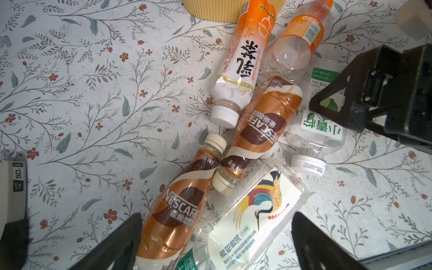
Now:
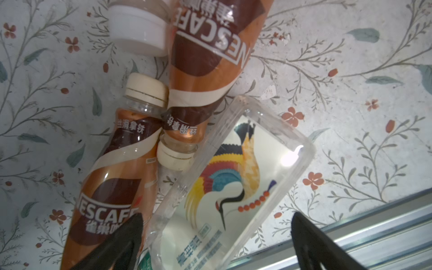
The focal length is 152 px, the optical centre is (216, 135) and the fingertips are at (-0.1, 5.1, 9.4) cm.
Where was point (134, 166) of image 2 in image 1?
[204, 183]
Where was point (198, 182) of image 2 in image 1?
[245, 198]
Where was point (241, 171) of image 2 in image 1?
[272, 195]
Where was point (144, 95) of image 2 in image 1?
[217, 145]
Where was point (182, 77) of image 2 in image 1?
[244, 142]
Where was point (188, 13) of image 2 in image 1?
[256, 119]
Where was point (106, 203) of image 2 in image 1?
[187, 200]
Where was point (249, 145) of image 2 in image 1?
[277, 182]
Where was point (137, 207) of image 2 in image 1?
[199, 210]
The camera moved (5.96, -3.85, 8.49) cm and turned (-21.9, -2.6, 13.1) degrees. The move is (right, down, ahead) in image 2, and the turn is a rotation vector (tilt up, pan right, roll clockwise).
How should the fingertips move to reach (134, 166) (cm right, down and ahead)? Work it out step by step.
Same point in image 1: (204, 183)
Lens distortion: small
Without the rotation = (204, 183) rotated by (21.9, 2.6, -13.1) degrees = (216, 124)
Disparity in x = 216 - 134 = 82 px
Pixels from centre = 216 - 216 = 0 px
Depth = (focal length · move right - pixels from centre · move ahead) / disparity = (152 · 5.96 - 0 · 8.49) / 82 = (905.92 - 0) / 82 = 905.92 / 82 = 11.0 cm
Right of the camera = (x - centre x) · depth / focal length = (134 - 216) · 11.0 / 152 = -5.9 cm
Down from the camera = (y - centre y) · depth / focal length = (166 - 135) · 11.0 / 152 = 2.2 cm
From the fingertips = (right, down, depth) - fingertips = (-5.9, 2.2, 11.0) - (-0.1, 5.1, 9.4) = (-5.8, -2.9, 1.6) cm
Would closing now pinch that exact spot? no
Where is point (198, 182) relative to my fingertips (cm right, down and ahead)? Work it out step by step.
Same point in image 1: (245, 198)
Lens distortion: small
Without the rotation = (245, 198) rotated by (21.9, 2.6, -13.1) degrees = (256, 129)
Disparity in x = 256 - 198 = 58 px
Pixels from centre = 256 - 216 = 40 px
Depth = (focal length · move right - pixels from centre · move ahead) / disparity = (152 · 5.96 - 40 · 8.49) / 58 = (905.92 - 339.6) / 58 = 566.32 / 58 = 9.8 cm
Right of the camera = (x - centre x) · depth / focal length = (198 - 216) · 9.8 / 152 = -1.2 cm
Down from the camera = (y - centre y) · depth / focal length = (182 - 135) · 9.8 / 152 = 3.0 cm
From the fingertips = (right, down, depth) - fingertips = (-1.2, 3.0, 9.8) - (-0.1, 5.1, 9.4) = (-1.1, -2.1, 0.4) cm
Would closing now pinch that exact spot? no
